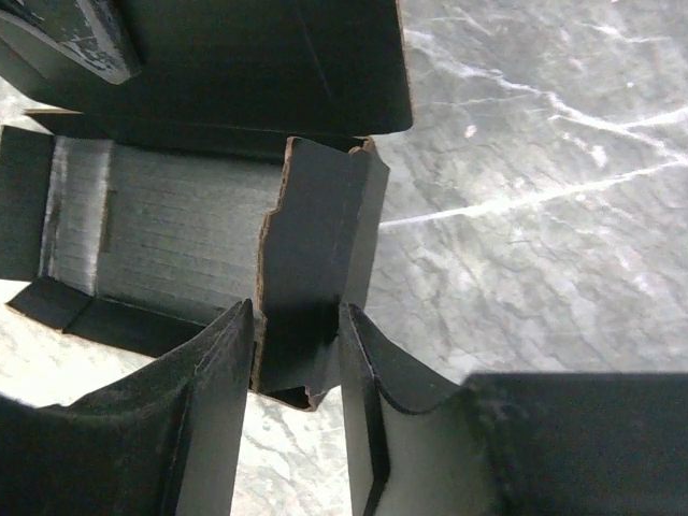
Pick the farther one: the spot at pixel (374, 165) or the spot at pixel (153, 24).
The spot at pixel (374, 165) lies farther out.
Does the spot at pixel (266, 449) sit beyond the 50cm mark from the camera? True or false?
false
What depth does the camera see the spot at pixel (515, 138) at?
The camera is 20.4cm from the spot at pixel (515, 138).
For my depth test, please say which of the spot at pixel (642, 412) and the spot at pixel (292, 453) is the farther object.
I think the spot at pixel (292, 453).
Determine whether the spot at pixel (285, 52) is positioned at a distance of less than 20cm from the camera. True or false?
true
